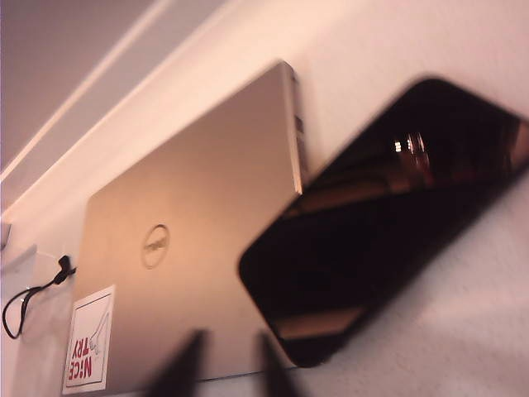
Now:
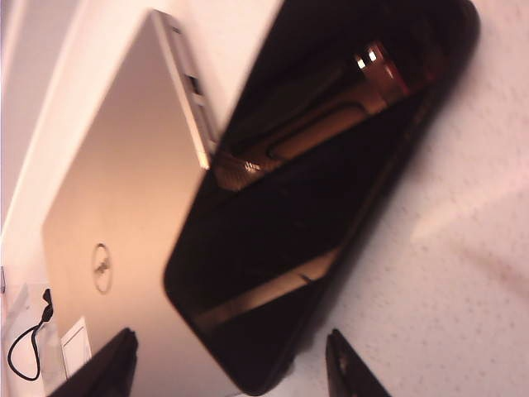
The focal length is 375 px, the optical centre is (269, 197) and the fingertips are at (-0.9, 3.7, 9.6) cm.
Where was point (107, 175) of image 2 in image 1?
[190, 171]
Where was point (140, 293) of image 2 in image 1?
[193, 274]
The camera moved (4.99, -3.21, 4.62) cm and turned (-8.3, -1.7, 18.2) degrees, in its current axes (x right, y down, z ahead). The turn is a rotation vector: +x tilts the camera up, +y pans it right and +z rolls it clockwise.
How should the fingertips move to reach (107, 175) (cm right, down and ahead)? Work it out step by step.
Same point in image 1: (190, 171)
Lens distortion: small
Corrected for the turn = (190, 171) rotated by (8.3, 1.7, -18.2) degrees = (187, 141)
Disparity in x = 187 − 107 = 80 px
Pixels from centre = 187 − 269 = -82 px
Depth = (focal length × move right − pixels from centre × move ahead) ÷ disparity = (375 × 4.99 − (-82) × 4.62) ÷ 80 = (1871.25 − (-378.84)) ÷ 80 = 2250.09 ÷ 80 = 28.1 cm
Right of the camera = (x − centre x) × depth ÷ focal length = (107 − 269) × 28.1 ÷ 375 = -12.1 cm
Down from the camera = (y − centre y) × depth ÷ focal length = (175 − 197) × 28.1 ÷ 375 = -1.6 cm
From the fingertips = (right, down, depth) − fingertips = (-12.1, -1.6, 28.1) − (-0.9, 3.7, 9.6) = (-11.2, -5.3, 18.5) cm
Would the fingertips close on that exact spot? no
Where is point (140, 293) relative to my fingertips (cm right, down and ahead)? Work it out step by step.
Same point in image 1: (193, 274)
Lens distortion: small
Corrected for the turn = (193, 274) rotated by (8.3, 1.7, -18.2) degrees = (225, 237)
Disparity in x = 225 − 140 = 85 px
Pixels from centre = 225 − 269 = -44 px
Depth = (focal length × move right − pixels from centre × move ahead) ÷ disparity = (375 × 4.99 − (-44) × 4.62) ÷ 85 = (1871.25 − (-203.28)) ÷ 85 = 2074.53 ÷ 85 = 24.4 cm
Right of the camera = (x − centre x) × depth ÷ focal length = (140 − 269) × 24.4 ÷ 375 = -8.4 cm
Down from the camera = (y − centre y) × depth ÷ focal length = (293 − 197) × 24.4 ÷ 375 = 6.2 cm
From the fingertips = (right, down, depth) − fingertips = (-8.4, 6.2, 24.4) − (-0.9, 3.7, 9.6) = (-7.5, 2.5, 14.8) cm
Would the fingertips close on that exact spot? no
